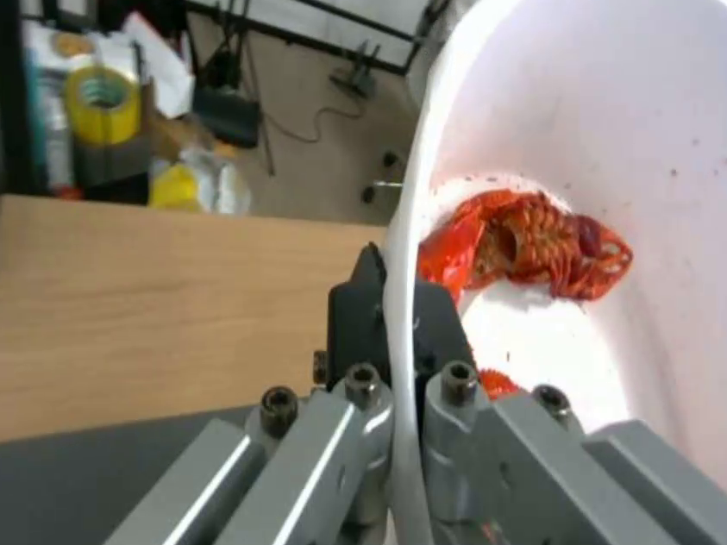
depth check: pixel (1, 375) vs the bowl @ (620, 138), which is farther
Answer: pixel (1, 375)
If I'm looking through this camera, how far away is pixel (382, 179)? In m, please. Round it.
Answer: about 2.41 m
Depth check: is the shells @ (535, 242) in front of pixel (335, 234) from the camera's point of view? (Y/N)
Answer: Y
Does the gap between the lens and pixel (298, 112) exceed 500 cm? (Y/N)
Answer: N
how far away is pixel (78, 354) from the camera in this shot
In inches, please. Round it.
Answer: about 17 in
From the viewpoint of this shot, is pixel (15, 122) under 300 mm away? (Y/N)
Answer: N
